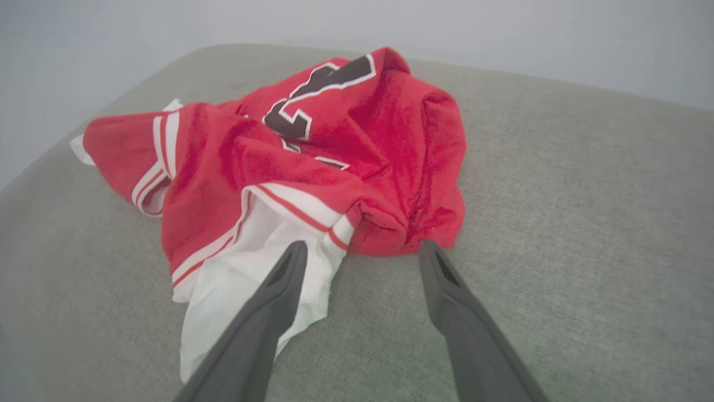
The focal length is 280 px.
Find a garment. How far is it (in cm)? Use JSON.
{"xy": [328, 133], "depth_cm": 18.3}
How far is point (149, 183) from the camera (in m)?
0.23
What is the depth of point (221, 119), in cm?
18.5
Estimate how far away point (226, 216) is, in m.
0.18
